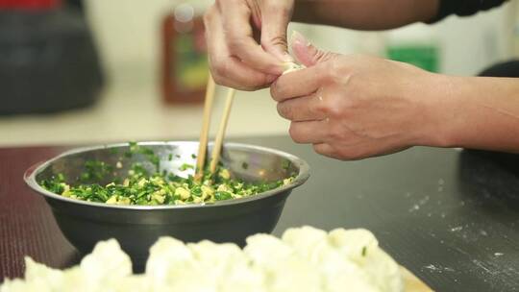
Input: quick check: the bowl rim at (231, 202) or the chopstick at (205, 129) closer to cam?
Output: the bowl rim
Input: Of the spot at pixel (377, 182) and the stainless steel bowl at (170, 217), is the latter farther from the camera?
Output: no
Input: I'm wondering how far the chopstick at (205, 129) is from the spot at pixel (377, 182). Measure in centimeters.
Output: 20.1 centimeters
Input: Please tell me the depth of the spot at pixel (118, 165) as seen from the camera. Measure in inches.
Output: 40.9 inches
